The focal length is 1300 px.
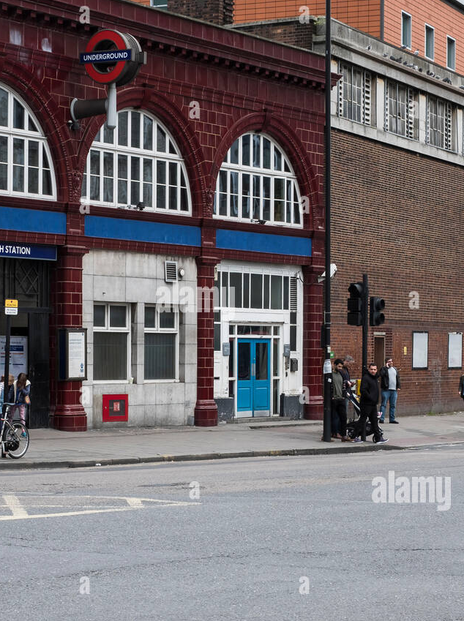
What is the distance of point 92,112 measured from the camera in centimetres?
2801

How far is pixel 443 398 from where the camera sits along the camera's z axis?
43.7 metres

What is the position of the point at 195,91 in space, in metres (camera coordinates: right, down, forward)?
(-0.91, -5.38, 31.95)

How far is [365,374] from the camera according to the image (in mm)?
29028

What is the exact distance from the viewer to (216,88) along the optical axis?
107 feet

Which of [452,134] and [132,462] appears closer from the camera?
[132,462]

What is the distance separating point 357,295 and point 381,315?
0.71 metres

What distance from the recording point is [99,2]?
28874 mm

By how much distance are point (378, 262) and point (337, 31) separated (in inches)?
272

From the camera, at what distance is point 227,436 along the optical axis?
2924cm

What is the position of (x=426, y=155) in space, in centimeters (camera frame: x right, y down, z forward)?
(629, -502, 4239)

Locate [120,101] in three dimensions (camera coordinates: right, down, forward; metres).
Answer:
(-2.55, -4.78, 29.72)

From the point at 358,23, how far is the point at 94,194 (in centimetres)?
1811

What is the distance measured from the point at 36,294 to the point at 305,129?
35.1ft

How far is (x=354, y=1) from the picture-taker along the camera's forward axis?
44.8 metres

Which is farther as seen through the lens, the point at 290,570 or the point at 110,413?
the point at 110,413

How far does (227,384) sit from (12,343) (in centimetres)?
738

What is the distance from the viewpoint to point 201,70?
106 feet

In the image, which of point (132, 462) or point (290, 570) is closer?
point (290, 570)

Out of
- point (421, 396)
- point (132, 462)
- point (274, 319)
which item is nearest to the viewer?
point (132, 462)

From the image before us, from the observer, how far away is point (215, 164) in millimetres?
32482

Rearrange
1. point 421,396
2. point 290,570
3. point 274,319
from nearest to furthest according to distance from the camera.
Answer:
point 290,570 → point 274,319 → point 421,396

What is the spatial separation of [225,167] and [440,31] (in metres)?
19.9
